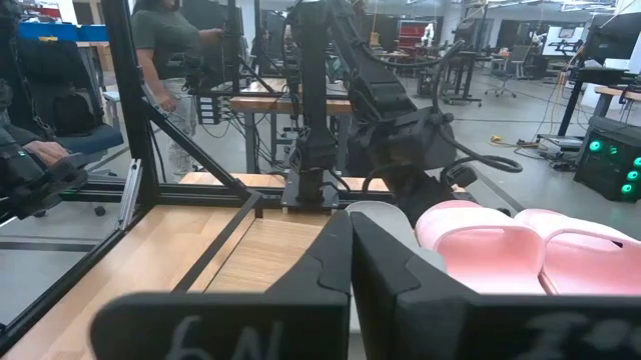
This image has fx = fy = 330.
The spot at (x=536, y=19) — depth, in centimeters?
The spot at (x=536, y=19) sits about 472.9cm away.
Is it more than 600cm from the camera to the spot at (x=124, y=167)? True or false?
false
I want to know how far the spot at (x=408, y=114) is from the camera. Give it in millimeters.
Depth: 428mm.
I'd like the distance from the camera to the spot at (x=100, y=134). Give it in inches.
The spot at (x=100, y=134) sits about 91.8in away.
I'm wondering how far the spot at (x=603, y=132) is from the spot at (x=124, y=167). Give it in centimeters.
I get 410.9cm.
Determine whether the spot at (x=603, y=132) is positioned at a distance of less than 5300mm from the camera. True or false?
true
